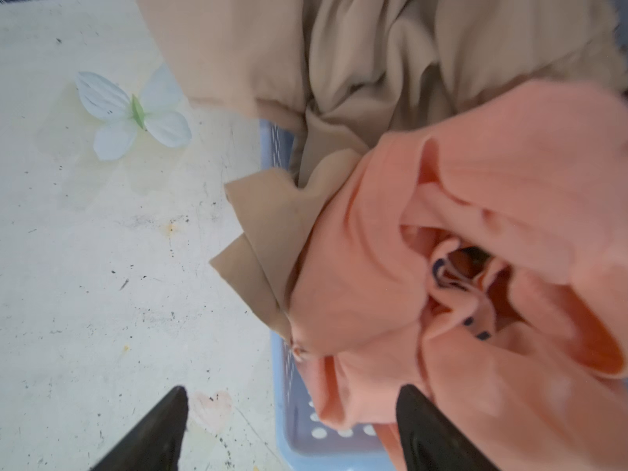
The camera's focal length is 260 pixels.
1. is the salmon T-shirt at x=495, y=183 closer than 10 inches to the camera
Yep.
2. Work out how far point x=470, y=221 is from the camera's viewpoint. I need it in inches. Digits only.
5.3
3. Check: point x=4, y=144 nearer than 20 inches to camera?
Yep.
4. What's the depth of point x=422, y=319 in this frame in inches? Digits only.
5.1
